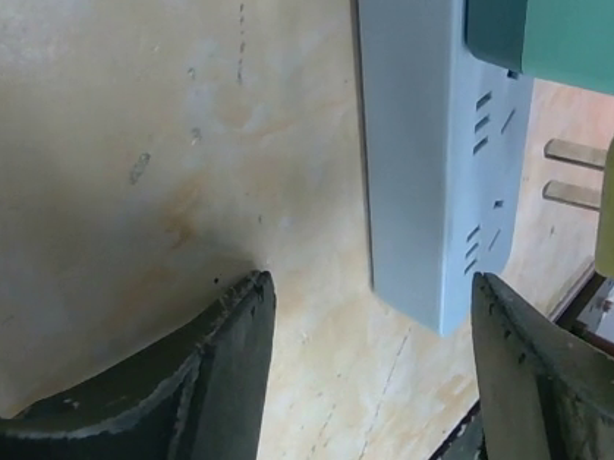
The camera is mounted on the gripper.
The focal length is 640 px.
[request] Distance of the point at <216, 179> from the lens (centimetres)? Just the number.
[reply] 13.1
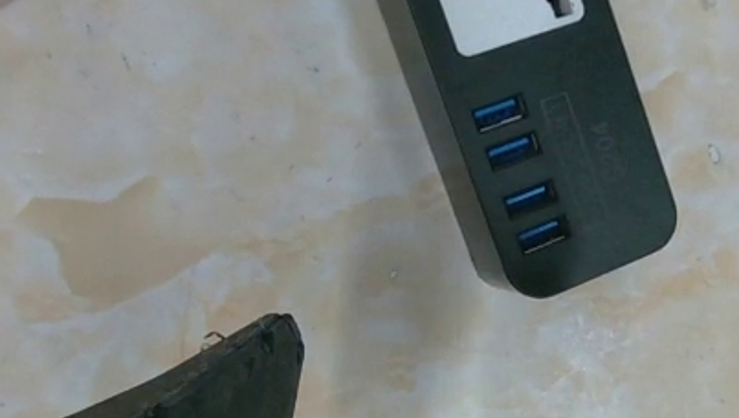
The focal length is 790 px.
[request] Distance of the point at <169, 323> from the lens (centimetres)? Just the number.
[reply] 21.0
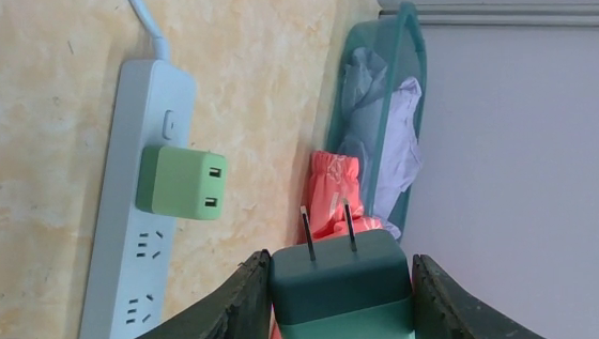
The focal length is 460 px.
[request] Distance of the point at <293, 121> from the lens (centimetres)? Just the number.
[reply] 53.9
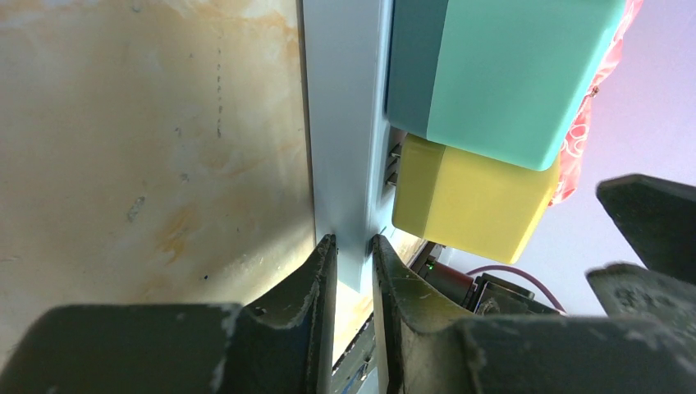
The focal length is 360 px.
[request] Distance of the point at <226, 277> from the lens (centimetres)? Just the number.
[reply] 11.6
